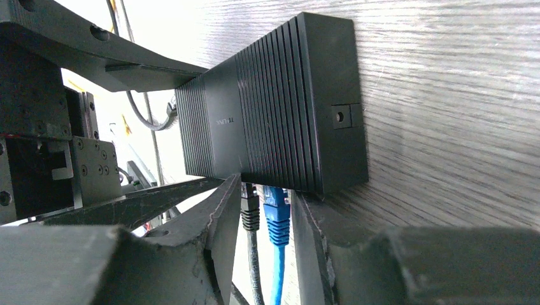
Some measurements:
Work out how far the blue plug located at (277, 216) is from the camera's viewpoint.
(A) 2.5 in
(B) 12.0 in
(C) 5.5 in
C
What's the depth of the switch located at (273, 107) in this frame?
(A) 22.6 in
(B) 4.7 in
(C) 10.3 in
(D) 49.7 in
B
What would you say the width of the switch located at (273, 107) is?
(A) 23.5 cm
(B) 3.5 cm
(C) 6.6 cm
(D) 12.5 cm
C
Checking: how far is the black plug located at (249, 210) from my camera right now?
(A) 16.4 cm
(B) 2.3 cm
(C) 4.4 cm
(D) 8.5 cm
A
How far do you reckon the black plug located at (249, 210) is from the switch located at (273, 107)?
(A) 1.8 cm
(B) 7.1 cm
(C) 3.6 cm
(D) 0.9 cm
B
